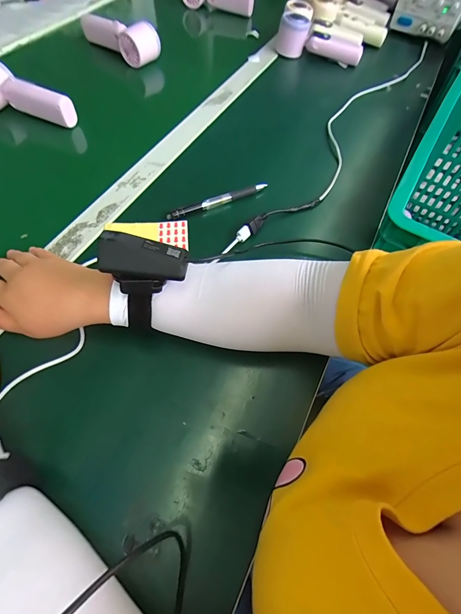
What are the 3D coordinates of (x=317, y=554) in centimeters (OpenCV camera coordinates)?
(4.8, 13.7, 17.8)

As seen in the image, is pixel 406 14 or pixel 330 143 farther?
pixel 406 14

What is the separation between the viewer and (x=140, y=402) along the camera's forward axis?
0.322 m

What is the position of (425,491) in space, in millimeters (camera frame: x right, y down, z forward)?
(104, 98, 170)

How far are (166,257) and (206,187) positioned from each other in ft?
1.387

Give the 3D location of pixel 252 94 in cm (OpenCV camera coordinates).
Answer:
(3.7, -36.1, 53.5)

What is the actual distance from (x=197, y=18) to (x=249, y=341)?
89.2 cm

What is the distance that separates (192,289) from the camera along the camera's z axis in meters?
0.280

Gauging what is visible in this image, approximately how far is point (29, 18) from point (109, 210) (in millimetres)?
613

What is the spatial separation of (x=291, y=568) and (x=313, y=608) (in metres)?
0.020

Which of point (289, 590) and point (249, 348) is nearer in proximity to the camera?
point (289, 590)

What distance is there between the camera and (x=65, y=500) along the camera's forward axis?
0.806 feet

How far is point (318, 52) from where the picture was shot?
613 millimetres

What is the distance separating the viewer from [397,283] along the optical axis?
0.220m

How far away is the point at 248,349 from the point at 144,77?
0.603 m

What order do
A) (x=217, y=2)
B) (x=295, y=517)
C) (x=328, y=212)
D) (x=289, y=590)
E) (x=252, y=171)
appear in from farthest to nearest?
(x=217, y=2), (x=252, y=171), (x=328, y=212), (x=295, y=517), (x=289, y=590)

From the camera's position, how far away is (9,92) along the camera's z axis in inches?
18.57

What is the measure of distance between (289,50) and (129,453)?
0.786m

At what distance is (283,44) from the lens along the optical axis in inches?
25.18

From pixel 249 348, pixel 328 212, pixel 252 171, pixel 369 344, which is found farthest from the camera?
pixel 252 171

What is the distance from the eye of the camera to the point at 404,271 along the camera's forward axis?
22.1 centimetres

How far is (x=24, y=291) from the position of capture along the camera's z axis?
0.911 feet

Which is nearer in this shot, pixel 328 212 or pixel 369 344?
pixel 369 344
